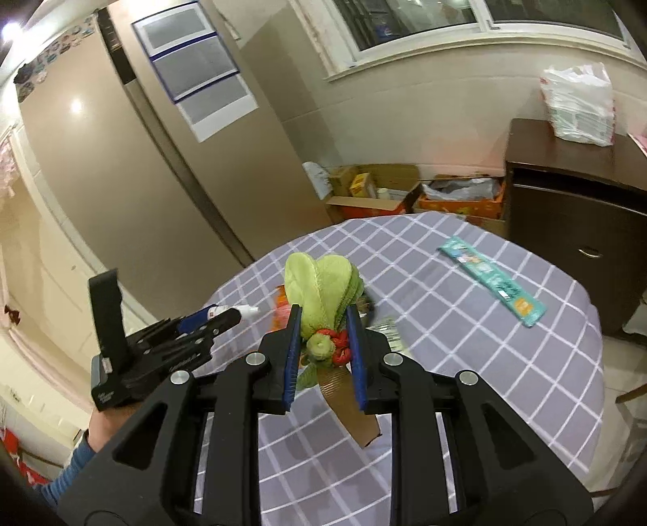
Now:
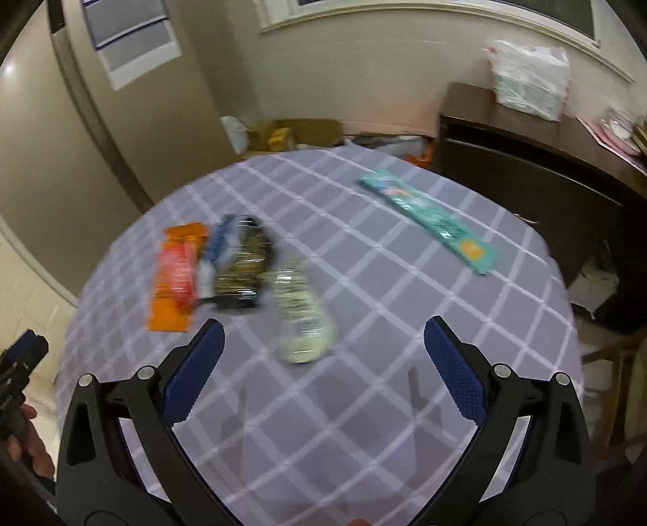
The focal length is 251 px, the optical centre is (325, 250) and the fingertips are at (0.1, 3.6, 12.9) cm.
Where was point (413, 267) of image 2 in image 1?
[478, 323]
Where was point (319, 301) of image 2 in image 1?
[409, 349]
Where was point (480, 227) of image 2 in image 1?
[533, 286]
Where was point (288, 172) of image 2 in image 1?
[381, 238]
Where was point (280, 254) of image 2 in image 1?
[379, 312]
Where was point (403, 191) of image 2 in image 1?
[474, 259]
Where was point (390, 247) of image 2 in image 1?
[461, 306]
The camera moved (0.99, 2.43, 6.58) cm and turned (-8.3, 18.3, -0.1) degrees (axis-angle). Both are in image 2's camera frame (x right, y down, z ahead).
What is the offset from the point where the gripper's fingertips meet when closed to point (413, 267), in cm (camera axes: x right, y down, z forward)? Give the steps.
Same point in image 1: (478, 323)
Lens distortion: too large to triangulate
Depth by eye ≈ 17.3 cm
Right of the camera ≈ 6.4 cm
Down from the camera ≈ 1.3 cm
From the fingertips = (right, down, depth) - fingertips = (6.4, 1.3, 17.3) - (0.1, 3.6, 12.9) = (6.3, -2.3, 4.4) cm
Would the fingertips close on that exact spot? no
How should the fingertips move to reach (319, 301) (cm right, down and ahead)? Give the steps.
Same point in image 1: (409, 349)
Lens distortion: too large to triangulate
Depth by eye ≈ 17.1 cm
Right of the camera = (x - centre x) * depth / focal length = (319 - 325) * 17.1 / 251 = -0.4 cm
Down from the camera = (y - centre y) * depth / focal length = (301 - 250) * 17.1 / 251 = 3.5 cm
From the fingertips = (right, down, depth) - fingertips = (-0.4, 3.5, 17.1) - (0.1, 3.6, 12.9) = (-0.5, -0.1, 4.2) cm
Would the fingertips close on that exact spot? no
